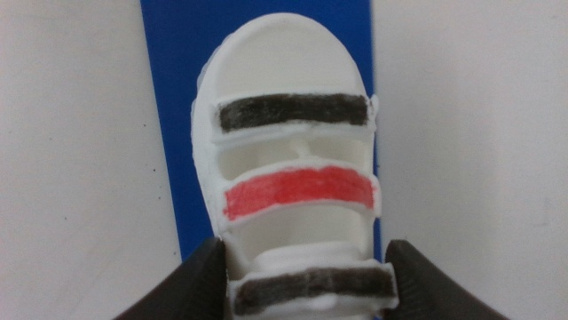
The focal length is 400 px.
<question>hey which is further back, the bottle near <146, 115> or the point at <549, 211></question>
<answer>Can't see any bottle</answer>
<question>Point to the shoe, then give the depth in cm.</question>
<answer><288, 169>, 9.9cm</answer>
